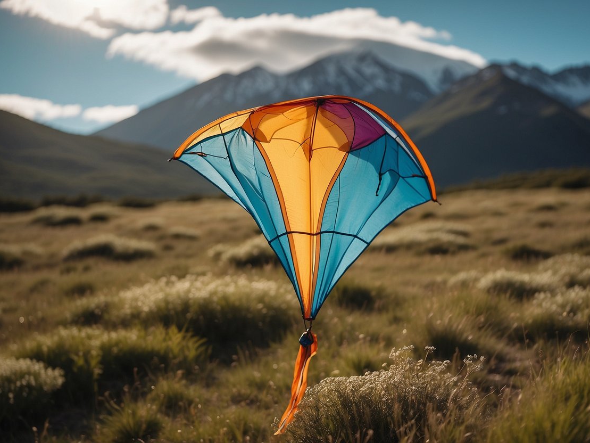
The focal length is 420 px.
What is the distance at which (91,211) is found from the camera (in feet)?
81.7

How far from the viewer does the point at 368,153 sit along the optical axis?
3.54 meters

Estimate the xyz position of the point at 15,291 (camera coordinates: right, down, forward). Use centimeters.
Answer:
(-619, 155, 936)

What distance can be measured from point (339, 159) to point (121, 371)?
3.62 meters

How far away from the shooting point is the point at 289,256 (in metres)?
3.43

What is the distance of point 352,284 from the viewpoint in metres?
6.99

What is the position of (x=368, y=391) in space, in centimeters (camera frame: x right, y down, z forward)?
(53, 122, 297)

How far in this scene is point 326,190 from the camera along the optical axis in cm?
346

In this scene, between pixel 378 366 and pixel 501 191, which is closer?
pixel 378 366

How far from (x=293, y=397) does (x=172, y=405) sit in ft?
5.74

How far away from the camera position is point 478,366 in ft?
9.41

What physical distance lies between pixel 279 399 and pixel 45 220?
71.3 ft

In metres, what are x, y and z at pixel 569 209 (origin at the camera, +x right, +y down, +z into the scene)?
(11.26, -0.49, 16.79)

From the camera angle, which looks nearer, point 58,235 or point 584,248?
point 584,248

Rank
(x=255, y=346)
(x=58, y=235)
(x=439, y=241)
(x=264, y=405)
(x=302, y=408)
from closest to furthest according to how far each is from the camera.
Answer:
(x=302, y=408)
(x=264, y=405)
(x=255, y=346)
(x=439, y=241)
(x=58, y=235)

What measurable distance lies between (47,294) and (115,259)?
368cm

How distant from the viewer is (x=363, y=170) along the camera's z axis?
3550mm

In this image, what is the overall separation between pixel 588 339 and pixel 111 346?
5358 millimetres

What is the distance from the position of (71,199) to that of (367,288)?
3535 cm

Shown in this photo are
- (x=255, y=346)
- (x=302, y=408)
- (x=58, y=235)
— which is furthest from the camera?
(x=58, y=235)

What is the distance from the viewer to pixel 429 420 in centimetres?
244

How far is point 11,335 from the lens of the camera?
21.2 feet

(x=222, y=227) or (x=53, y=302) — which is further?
(x=222, y=227)
